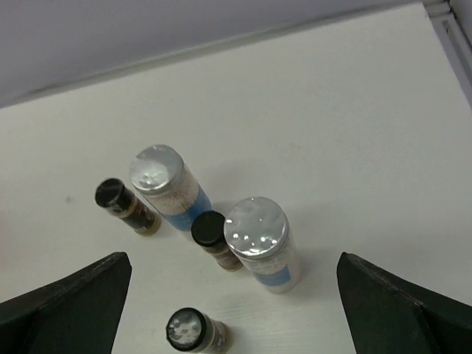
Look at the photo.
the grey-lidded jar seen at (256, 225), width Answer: 5.1 cm
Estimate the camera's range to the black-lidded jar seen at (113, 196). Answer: 41.5 cm
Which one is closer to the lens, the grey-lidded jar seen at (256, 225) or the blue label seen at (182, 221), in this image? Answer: the grey-lidded jar
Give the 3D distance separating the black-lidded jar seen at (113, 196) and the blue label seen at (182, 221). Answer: 8.7 cm
